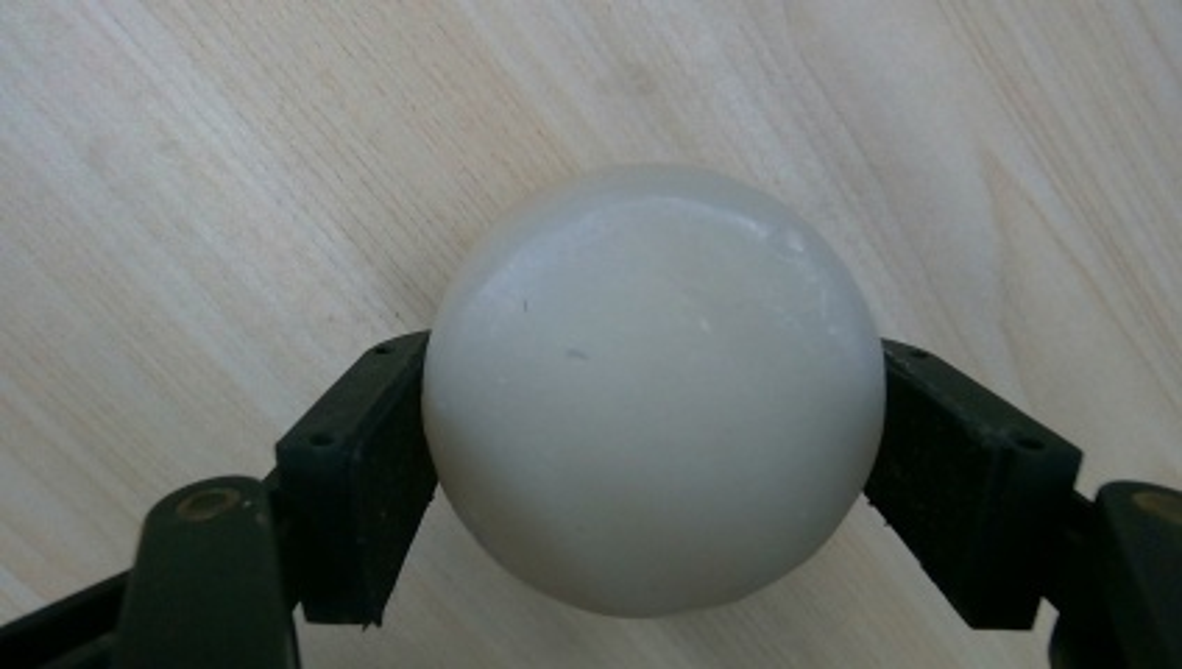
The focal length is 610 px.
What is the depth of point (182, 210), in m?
0.120
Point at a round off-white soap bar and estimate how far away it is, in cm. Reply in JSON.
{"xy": [653, 391], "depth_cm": 7.4}
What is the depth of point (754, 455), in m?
0.076
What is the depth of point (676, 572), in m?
0.080
